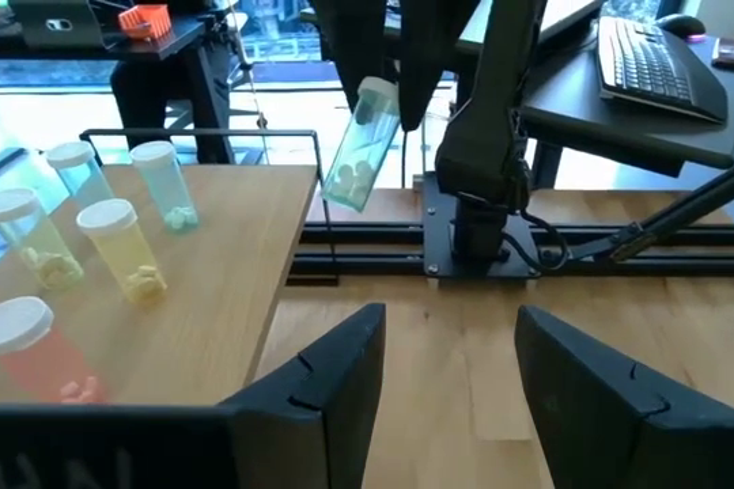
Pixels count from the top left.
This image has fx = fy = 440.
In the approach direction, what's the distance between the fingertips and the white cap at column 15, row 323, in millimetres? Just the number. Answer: 61
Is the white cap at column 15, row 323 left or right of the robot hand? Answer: left
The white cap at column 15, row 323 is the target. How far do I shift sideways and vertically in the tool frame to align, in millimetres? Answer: left: 174, down: 35
